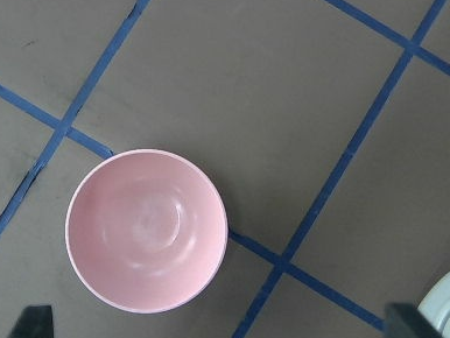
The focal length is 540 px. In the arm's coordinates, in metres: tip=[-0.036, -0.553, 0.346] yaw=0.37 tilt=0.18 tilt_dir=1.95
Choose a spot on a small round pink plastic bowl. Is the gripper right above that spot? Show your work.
Small round pink plastic bowl: at (145, 216)
Going straight down, the gripper lands at: (188, 214)
Gap right in the picture: about -0.040 m
Gap up in the picture: about -0.002 m
Picture right, in the arm's axes = (cos(yaw), sin(yaw)) = (cos(0.37), sin(0.37)) = (0.932, 0.362)
Picture up, in the arm's axes = (-sin(yaw), cos(yaw)) = (-0.362, 0.932)
Move = gap right * picture right + gap up * picture up = -0.040 * (0.932, 0.362) + (-0.002) * (-0.362, 0.932) = (-0.037, -0.016) m
Goal = tip + move = (-0.036, -0.553) + (-0.037, -0.016) = (-0.073, -0.569) m
Length of the move = sqrt((-0.037)^2 + (-0.016)^2) = 0.040 m
Lined up (within 0.02 m)? 0.040 >= 0.02, so no
